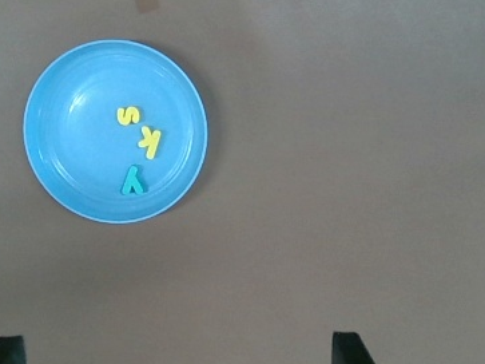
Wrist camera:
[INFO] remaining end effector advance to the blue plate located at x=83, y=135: 0.41 m
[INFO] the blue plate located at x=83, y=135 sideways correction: 0.13 m to the left
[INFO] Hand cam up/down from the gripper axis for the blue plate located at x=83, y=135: up
